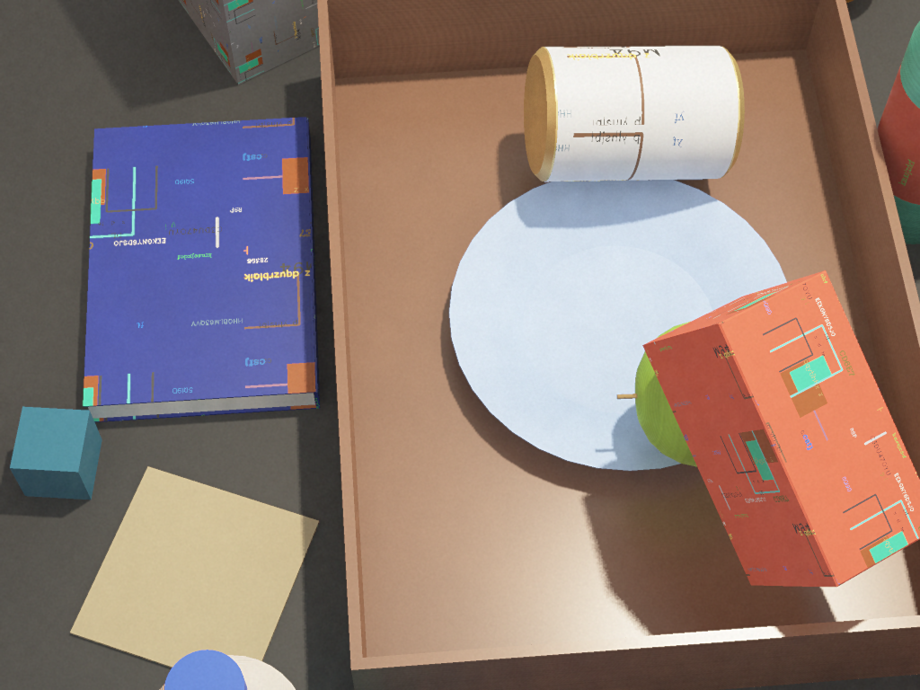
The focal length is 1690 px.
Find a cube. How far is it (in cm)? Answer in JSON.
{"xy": [56, 453], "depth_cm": 86.6}
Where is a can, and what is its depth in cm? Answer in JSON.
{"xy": [632, 113], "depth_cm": 90.7}
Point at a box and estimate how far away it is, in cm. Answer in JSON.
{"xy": [791, 435], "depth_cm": 74.1}
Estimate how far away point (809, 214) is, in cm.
97.6
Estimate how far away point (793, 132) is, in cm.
100.5
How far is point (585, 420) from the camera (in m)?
0.90
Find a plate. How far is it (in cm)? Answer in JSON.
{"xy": [593, 305], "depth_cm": 94.2}
